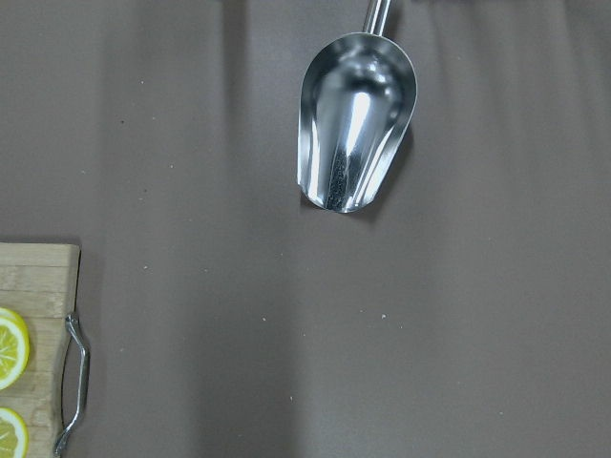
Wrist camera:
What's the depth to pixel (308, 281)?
38.8 cm
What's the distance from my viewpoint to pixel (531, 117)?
39.9 cm
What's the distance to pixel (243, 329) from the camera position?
38.5 cm
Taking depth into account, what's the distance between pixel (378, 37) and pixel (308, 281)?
21.6 cm
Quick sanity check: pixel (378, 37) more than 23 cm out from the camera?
Yes
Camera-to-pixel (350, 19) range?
42.6 cm
